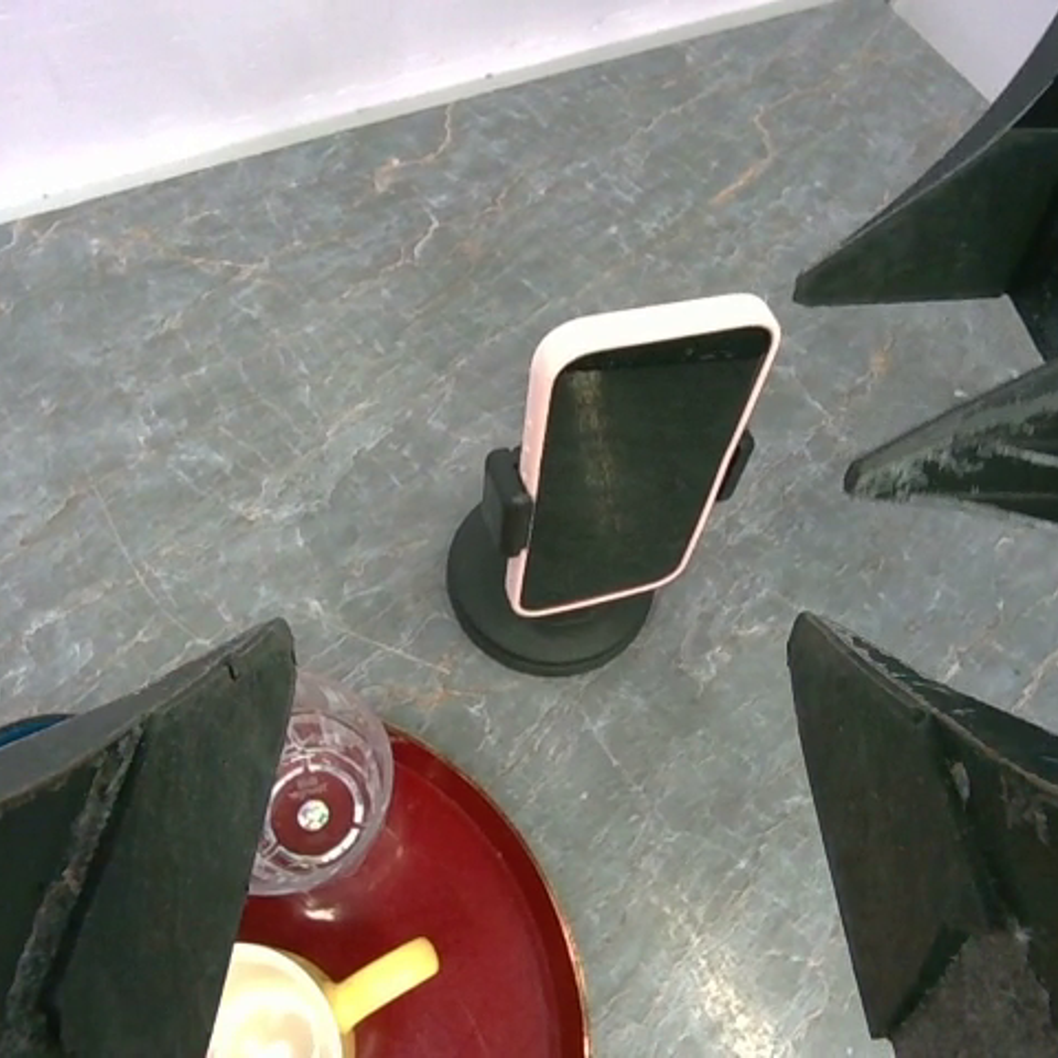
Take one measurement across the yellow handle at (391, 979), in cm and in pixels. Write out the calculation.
Real span ≈ 3.7 cm
Edge pixels: (334, 1011), (434, 956)
Span in pixels = sqrt((434 - 334)^2 + (1011 - 956)^2) = 114 px
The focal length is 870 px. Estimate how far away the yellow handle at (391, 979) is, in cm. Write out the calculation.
Distance = focal length * real span / span in pixels = 870 * 3.7 / 114 = 28.2 cm
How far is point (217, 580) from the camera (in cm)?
45.6
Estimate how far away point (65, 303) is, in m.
0.525
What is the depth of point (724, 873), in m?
0.417
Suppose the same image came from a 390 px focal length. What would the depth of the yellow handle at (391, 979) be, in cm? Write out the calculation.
Distance = focal length * real span / span in pixels = 390 * 3.7 / 114 = 12.7 cm
